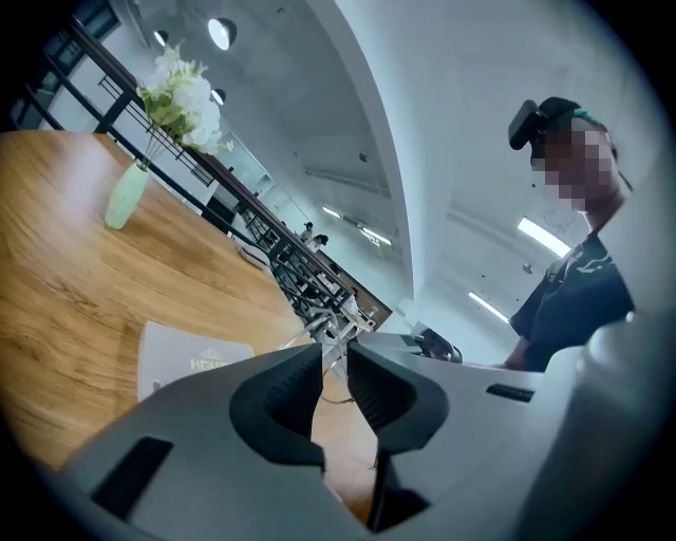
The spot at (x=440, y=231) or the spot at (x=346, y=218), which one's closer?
The spot at (x=440, y=231).

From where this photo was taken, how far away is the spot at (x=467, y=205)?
2.44m.

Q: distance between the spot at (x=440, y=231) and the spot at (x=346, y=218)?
3.29m.

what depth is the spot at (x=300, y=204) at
5.37m.

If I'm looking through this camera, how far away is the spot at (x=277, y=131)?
3.52m.

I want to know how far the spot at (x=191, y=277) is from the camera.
0.29m.

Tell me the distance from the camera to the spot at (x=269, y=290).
0.62m.

